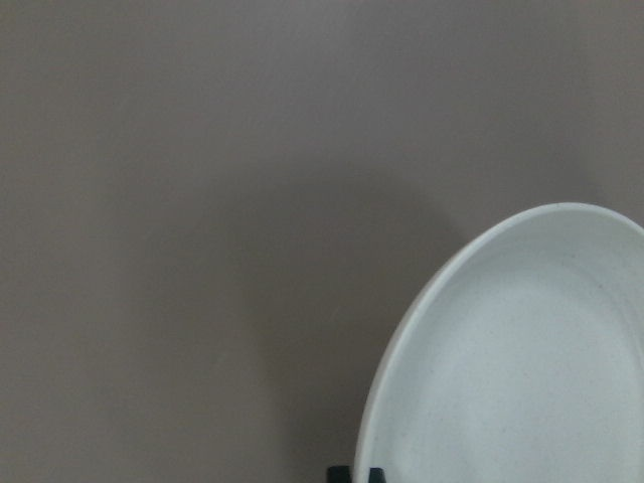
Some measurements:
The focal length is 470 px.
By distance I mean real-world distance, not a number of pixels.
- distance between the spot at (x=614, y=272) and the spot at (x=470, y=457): 4.0 inches
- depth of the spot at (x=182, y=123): 7.8 inches
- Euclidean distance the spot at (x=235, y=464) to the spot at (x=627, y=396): 7.1 inches
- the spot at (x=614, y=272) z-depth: 8.0 inches
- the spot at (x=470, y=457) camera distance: 7.1 inches
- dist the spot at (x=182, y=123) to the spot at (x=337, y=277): 3.9 inches
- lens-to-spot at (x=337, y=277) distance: 8.8 inches
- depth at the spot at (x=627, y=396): 8.4 inches
